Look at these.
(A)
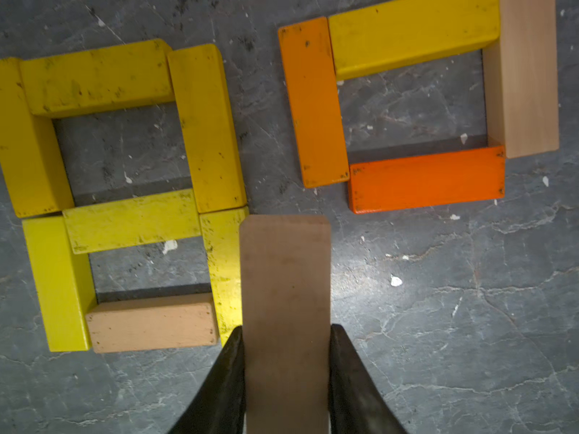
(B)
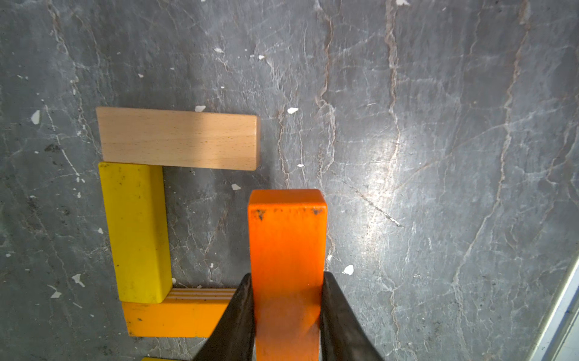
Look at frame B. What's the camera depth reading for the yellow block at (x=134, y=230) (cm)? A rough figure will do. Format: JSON {"answer_cm": 12}
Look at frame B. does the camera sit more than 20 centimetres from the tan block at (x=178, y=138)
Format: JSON {"answer": false}
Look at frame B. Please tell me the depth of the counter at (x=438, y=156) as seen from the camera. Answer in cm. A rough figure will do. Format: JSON {"answer_cm": 13}
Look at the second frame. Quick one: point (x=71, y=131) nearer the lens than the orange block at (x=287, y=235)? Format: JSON {"answer": false}
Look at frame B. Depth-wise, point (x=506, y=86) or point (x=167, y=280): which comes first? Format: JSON {"answer": "point (x=506, y=86)"}
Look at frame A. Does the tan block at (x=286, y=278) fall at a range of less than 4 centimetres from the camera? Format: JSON {"answer": false}
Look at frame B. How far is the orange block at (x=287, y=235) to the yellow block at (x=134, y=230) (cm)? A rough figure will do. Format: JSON {"answer_cm": 11}
